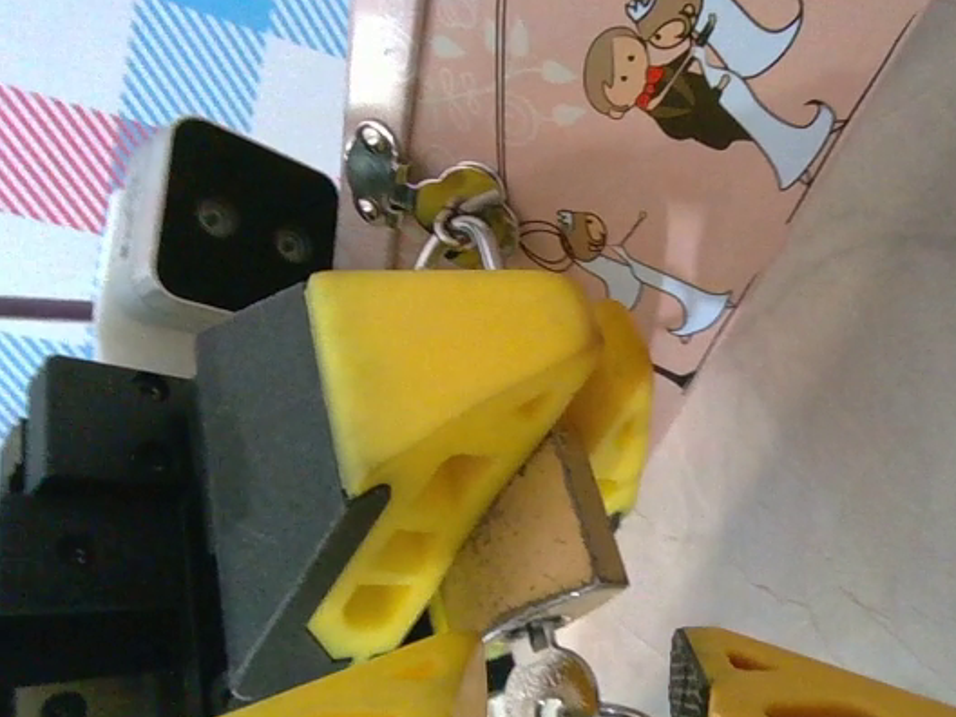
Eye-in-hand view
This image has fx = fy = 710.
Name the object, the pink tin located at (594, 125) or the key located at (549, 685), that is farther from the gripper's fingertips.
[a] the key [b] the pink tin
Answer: [b]
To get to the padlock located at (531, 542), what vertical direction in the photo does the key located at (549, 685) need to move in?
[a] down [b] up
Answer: [b]
